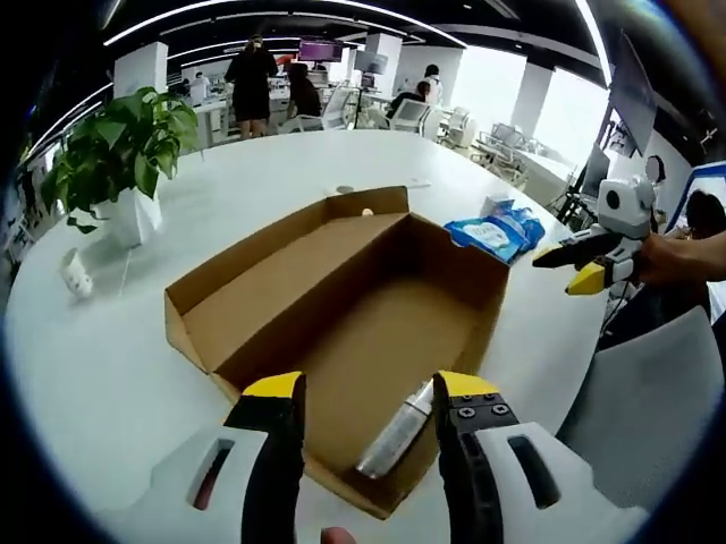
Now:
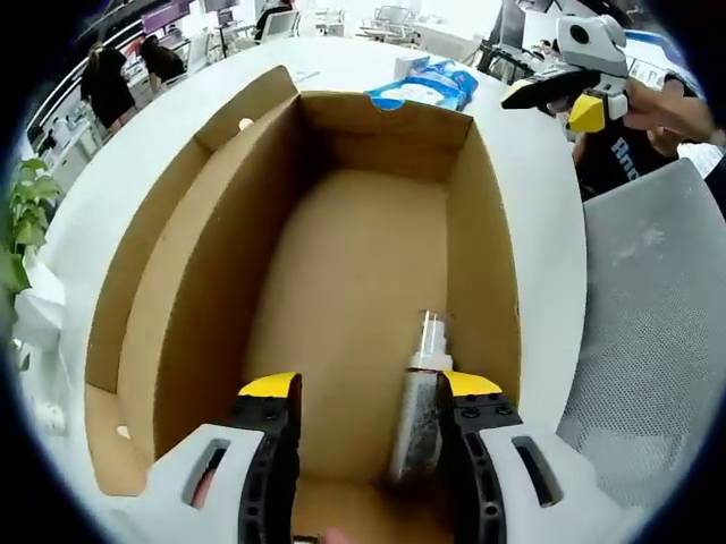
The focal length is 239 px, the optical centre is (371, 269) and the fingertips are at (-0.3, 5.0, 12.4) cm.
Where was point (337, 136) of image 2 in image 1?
[422, 250]
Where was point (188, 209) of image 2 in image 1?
[297, 260]
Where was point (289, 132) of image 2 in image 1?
[391, 238]
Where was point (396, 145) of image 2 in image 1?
[456, 271]
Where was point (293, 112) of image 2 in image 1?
[399, 226]
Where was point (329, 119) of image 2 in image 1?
[422, 234]
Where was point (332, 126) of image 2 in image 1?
[422, 239]
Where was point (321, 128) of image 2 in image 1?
[415, 236]
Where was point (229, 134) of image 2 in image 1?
[352, 213]
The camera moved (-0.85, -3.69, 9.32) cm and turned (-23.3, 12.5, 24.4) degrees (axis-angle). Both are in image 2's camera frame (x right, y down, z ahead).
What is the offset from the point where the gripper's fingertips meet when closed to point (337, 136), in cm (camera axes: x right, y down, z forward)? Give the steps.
Match in image 1: (422, 250)
Lens distortion: too large to triangulate
Estimated depth ≈ 19.5 cm
Right of the camera ≈ -3.2 cm
Down from the camera ≈ -12.3 cm
Offset = (right, down, depth) − fingertips = (-3.2, -12.3, 19.5) − (-0.3, 5.0, 12.4) = (-2.9, -17.3, 7.1) cm
Between the fingers? no
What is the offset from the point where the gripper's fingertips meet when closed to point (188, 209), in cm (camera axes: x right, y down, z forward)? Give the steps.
Match in image 1: (297, 260)
Lens distortion: too large to triangulate
Estimated depth ≈ 13.6 cm
Right of the camera ≈ -13.7 cm
Down from the camera ≈ -4.5 cm
Offset = (right, down, depth) − fingertips = (-13.7, -4.5, 13.6) − (-0.3, 5.0, 12.4) = (-13.4, -9.5, 1.2) cm
Between the fingers? no
